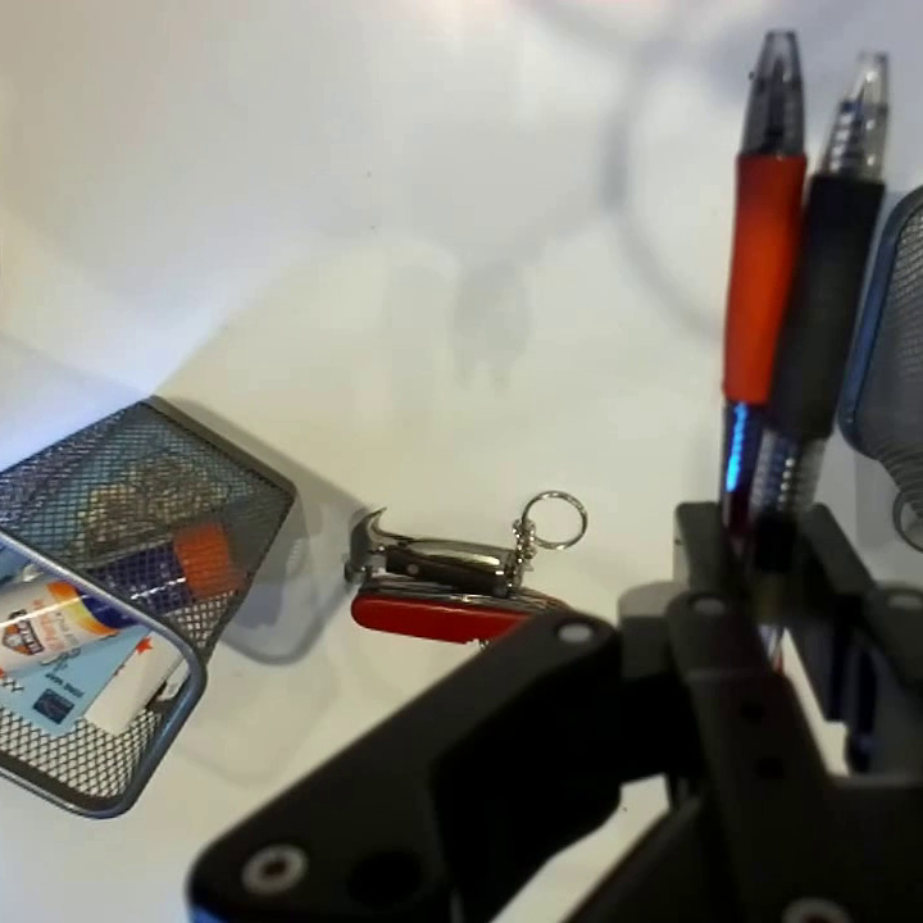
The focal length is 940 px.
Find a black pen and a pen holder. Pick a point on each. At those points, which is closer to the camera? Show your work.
Black pen: at (848, 181), depth ≈ 14.0 cm
Pen holder: at (141, 478), depth ≈ 34.6 cm
Comparison: 14.0 < 34.6
Closer to the camera: black pen
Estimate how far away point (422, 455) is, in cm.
36.7
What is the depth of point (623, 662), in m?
0.12
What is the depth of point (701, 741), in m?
0.09
